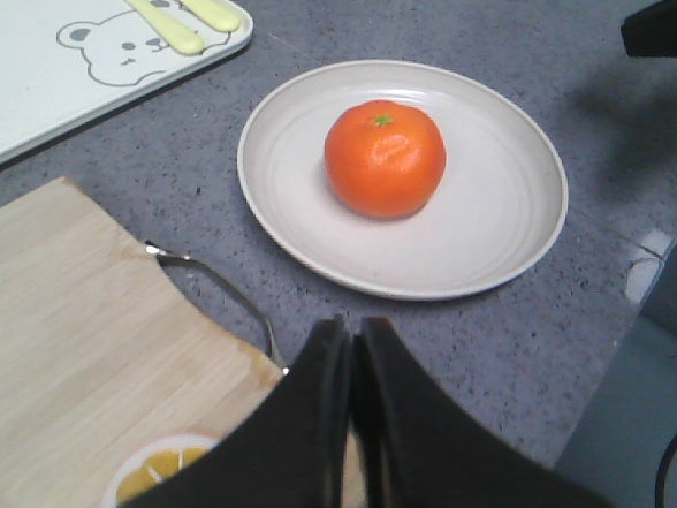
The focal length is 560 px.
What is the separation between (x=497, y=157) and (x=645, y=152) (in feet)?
0.366

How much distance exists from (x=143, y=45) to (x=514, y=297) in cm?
32.1

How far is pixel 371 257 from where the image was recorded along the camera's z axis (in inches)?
12.71

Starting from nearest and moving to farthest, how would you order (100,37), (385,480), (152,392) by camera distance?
(385,480)
(152,392)
(100,37)

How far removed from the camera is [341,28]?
0.467 m

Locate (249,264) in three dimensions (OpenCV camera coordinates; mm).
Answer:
(-49, 6, 314)

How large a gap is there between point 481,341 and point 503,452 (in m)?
0.232

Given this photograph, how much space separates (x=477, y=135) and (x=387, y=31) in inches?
5.62

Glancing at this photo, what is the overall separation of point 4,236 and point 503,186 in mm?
288

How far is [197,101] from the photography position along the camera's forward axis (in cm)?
39.5

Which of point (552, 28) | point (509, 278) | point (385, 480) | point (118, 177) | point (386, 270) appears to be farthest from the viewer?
point (552, 28)

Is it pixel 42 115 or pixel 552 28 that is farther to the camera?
pixel 552 28

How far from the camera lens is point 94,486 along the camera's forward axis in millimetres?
226

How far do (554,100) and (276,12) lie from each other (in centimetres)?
24.0

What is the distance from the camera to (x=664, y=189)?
1.231 feet

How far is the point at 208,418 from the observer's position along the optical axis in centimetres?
24.4

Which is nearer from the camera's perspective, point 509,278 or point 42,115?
point 509,278

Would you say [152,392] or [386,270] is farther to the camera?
[386,270]

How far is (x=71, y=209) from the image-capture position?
0.306 meters

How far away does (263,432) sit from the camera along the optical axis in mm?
77

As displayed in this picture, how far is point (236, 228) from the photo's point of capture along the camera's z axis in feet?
1.081

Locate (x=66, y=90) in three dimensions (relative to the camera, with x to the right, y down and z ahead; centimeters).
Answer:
(-18.4, -11.1, 38.4)

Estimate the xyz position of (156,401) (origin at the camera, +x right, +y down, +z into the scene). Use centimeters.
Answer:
(-7.7, 6.2, 24.7)
